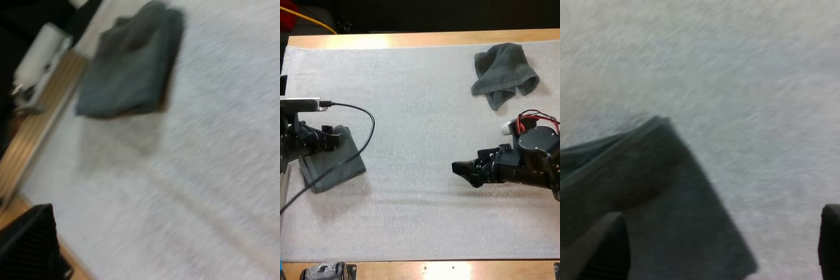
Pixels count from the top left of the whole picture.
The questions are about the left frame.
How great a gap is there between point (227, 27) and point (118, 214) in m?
0.285

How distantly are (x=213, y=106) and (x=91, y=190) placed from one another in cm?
21.7

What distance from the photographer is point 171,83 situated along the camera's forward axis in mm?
492

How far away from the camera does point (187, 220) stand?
0.405 m

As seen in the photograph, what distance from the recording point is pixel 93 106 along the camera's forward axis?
1.694ft

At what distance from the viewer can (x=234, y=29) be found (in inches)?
17.86

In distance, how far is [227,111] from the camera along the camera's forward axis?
0.420 metres

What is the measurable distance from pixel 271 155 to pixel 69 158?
32.6 centimetres

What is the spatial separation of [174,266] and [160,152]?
0.472ft

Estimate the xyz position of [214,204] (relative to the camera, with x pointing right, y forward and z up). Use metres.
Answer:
(0.082, 0.390, -0.072)

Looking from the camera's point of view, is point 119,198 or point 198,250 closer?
point 198,250

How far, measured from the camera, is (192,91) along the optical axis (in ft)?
1.521

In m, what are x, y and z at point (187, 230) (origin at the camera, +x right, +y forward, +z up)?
(0.054, 0.400, -0.102)

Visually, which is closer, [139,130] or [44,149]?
[139,130]

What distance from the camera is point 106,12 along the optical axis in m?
0.648

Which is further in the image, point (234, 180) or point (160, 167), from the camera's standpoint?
point (160, 167)

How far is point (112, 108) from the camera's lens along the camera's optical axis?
0.497m

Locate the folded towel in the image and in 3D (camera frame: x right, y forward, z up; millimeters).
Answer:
[132,65], at (-11, 497, 104)
